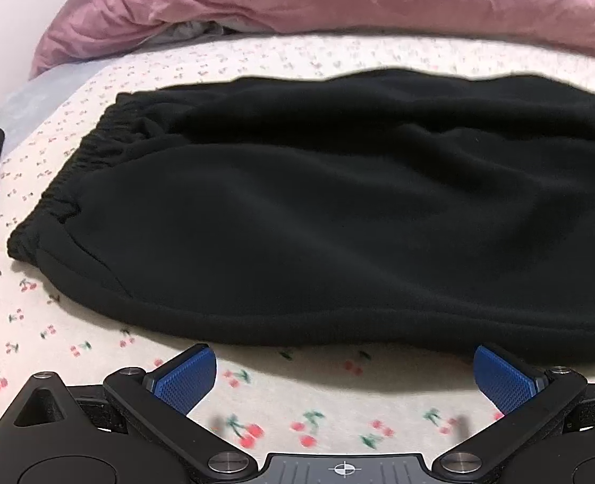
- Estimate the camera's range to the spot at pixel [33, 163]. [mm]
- 374 mm
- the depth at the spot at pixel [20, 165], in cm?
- 37.6 cm
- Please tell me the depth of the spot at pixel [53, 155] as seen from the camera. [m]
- 0.381 m
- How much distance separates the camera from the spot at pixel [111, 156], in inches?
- 12.5 in
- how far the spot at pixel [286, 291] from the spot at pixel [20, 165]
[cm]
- 38.3 cm
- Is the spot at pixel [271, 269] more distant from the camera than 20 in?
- no
